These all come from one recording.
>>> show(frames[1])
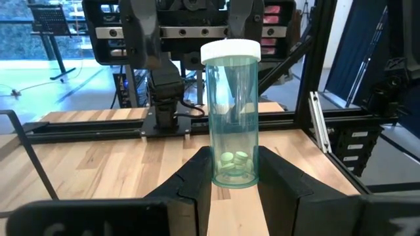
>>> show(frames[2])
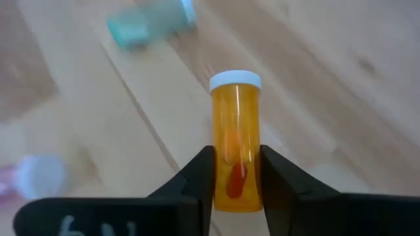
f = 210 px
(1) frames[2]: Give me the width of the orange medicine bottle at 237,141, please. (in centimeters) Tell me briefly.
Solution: The orange medicine bottle at 237,141 is approximately 2.1 cm in width.
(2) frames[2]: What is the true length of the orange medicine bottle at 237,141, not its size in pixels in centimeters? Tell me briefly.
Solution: The estimated length of the orange medicine bottle at 237,141 is 6.2 cm.
